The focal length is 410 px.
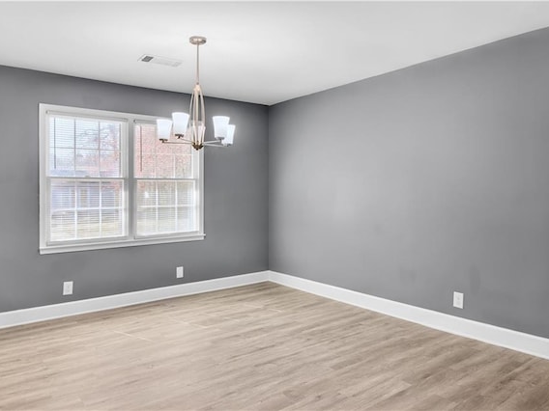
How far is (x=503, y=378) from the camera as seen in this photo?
115 inches

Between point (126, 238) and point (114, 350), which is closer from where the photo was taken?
point (114, 350)

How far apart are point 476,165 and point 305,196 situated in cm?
230

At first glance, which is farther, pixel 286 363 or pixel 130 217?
pixel 130 217

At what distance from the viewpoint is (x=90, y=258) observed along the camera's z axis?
4.52 metres

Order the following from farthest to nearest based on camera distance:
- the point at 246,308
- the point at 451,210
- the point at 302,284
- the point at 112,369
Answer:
the point at 302,284, the point at 246,308, the point at 451,210, the point at 112,369

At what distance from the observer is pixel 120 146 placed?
4.74 metres

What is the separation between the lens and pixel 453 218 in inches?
151

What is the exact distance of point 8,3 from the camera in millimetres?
2673

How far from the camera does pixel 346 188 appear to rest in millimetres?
4919

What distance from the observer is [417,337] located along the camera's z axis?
374cm

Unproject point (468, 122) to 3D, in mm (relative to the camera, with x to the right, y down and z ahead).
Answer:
(1738, -750, 3722)

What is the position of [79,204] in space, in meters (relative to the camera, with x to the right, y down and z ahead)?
(-2.12, -0.02, 4.46)

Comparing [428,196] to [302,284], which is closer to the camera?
[428,196]

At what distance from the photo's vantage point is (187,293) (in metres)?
5.23

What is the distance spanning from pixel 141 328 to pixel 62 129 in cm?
226

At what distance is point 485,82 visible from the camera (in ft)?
11.8

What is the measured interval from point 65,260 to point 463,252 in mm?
3992

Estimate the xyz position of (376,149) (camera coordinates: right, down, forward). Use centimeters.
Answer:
(112, -62, 456)

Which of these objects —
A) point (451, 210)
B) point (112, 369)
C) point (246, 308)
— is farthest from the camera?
point (246, 308)

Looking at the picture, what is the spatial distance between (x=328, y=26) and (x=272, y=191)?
10.3 feet

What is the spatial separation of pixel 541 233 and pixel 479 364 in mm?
1129

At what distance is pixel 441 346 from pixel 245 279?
293cm
